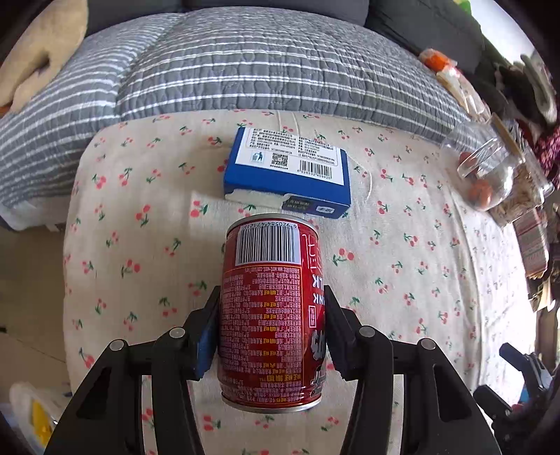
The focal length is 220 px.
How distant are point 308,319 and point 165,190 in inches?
5.13

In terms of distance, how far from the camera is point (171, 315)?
0.114m

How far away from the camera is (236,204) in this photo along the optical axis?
0.147m

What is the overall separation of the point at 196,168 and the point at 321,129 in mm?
125

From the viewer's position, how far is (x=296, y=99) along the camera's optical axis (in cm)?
20.6

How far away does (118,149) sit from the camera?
147 mm

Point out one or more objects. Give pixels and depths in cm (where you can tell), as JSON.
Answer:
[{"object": "cherry-print tablecloth", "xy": [403, 280], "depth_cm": 15.0}, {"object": "white bag", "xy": [32, 413]}, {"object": "red drink can", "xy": [266, 252], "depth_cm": 9.2}, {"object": "grey striped quilt", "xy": [280, 70], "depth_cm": 18.8}, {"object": "beige blanket", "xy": [46, 53]}]

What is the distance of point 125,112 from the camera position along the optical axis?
167 mm

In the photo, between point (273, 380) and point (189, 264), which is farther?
point (189, 264)

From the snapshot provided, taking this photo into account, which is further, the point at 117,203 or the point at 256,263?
the point at 117,203

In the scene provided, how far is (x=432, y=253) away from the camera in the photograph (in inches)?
6.55

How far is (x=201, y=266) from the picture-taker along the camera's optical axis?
5.01 inches

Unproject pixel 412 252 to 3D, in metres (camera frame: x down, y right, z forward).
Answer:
(0.014, 0.123, 0.162)

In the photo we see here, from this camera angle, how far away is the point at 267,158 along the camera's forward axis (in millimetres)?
138

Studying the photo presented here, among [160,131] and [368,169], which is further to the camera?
[368,169]

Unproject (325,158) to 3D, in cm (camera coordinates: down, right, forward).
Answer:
(-5.7, 3.8, 14.8)

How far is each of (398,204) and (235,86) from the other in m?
0.208

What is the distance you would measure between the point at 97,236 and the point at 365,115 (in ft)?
1.010
